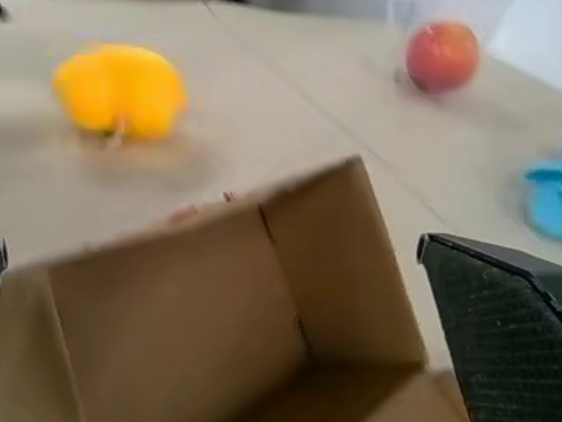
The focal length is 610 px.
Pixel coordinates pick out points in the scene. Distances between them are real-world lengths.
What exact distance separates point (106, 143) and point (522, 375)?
38.4cm

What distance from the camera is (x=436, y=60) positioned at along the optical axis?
648 mm

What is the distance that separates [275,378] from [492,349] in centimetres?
17.5

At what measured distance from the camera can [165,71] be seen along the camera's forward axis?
411mm

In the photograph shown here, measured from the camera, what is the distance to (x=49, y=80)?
494 mm

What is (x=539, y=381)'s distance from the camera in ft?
0.25

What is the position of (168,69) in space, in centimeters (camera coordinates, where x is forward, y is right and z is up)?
(41.4, -7.8, 9.8)

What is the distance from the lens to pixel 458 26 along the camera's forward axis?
65.7 centimetres

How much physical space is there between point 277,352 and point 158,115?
221 mm

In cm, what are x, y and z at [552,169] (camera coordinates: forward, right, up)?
(47.4, 19.5, 3.0)

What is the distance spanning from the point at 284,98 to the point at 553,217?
0.25 m

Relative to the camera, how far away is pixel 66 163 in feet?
1.27

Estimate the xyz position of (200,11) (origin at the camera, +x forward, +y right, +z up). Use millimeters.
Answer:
(793, -107, 262)

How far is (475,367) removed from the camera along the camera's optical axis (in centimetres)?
9.1

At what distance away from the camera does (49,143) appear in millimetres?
406

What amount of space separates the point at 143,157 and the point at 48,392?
31.2 cm

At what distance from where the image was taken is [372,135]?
1.800ft
